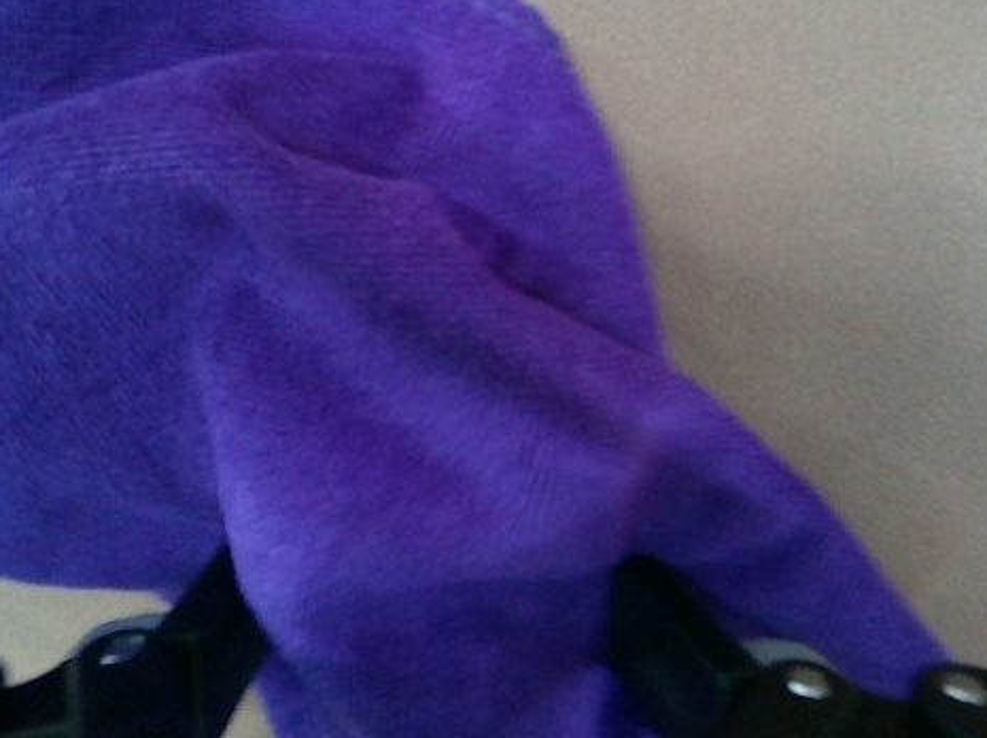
1. The gripper should point straight at the cloth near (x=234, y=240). How far must it move in each in-plane direction?
2.4 centimeters to the left and 7.0 centimeters up.
